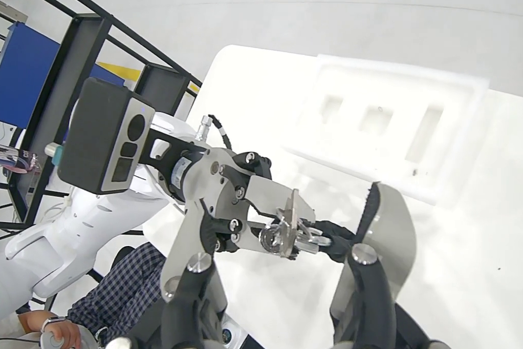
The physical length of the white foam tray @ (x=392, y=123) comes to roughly 29.5 centimeters.
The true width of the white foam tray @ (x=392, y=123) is 20.9 centimeters.
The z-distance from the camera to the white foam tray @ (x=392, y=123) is 41.3 centimeters.
